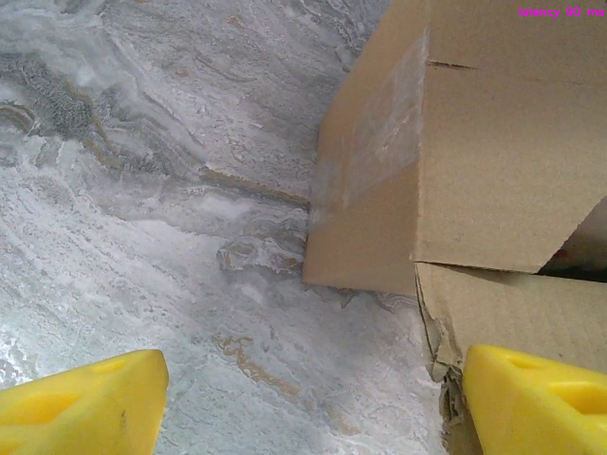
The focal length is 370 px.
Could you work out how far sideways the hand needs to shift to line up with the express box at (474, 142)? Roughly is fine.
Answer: Right by 2 inches
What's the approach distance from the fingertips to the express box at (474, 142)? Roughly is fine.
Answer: 2 inches
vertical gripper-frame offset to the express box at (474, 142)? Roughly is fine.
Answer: Up by 2 inches
